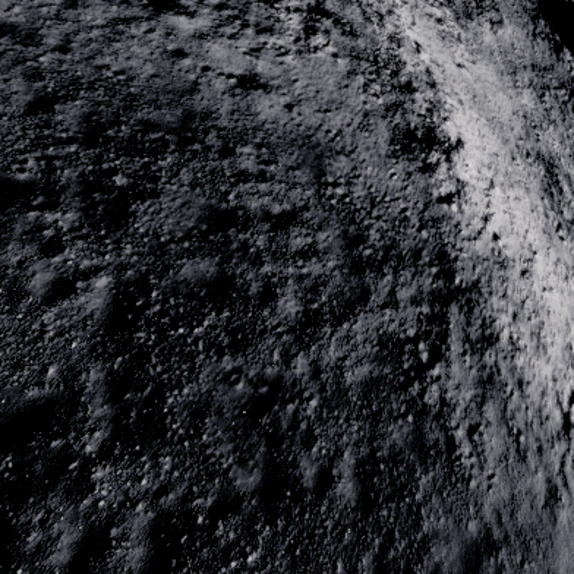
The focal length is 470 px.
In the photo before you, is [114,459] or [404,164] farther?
[404,164]

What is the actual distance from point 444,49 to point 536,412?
28259 millimetres

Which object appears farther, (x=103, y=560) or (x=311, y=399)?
(x=311, y=399)

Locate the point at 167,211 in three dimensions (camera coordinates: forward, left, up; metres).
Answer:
(10.17, 2.50, 1.55)

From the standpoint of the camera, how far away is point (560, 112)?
51256 millimetres

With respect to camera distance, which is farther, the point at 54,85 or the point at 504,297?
the point at 504,297

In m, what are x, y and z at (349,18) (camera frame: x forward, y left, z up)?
(21.81, -2.82, 11.85)

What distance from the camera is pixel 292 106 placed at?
14.9 meters

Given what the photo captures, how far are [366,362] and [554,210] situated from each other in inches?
1138

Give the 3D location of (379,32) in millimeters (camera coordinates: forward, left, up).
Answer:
(23885, -4608, 12329)

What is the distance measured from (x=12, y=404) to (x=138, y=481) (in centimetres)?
213

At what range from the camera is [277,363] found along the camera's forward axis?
962cm

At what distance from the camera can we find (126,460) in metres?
7.16

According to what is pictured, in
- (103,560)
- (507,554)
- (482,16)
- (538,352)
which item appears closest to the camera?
(103,560)

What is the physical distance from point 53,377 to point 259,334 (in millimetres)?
3957

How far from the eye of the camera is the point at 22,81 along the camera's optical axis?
989 cm

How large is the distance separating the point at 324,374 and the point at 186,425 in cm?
340

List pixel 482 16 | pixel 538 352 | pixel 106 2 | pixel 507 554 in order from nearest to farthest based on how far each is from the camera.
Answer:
1. pixel 507 554
2. pixel 106 2
3. pixel 538 352
4. pixel 482 16

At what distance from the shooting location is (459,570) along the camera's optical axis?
9.20m

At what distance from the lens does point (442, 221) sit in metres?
17.4

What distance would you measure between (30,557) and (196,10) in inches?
564

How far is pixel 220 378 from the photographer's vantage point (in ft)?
28.7

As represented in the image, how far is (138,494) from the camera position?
22.9ft
